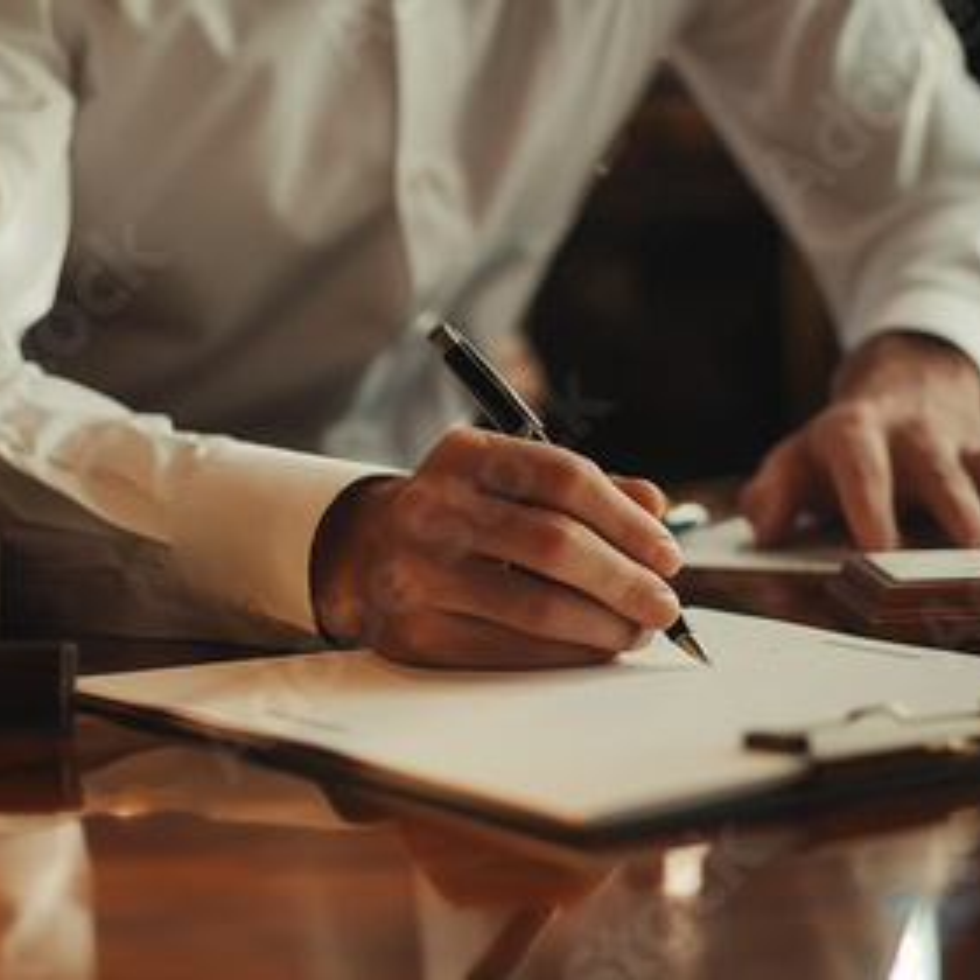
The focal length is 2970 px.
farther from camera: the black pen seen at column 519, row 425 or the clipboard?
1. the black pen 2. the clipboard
1

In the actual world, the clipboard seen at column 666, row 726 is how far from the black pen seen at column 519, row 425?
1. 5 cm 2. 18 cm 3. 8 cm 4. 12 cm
2

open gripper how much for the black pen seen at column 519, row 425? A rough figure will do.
1 cm.

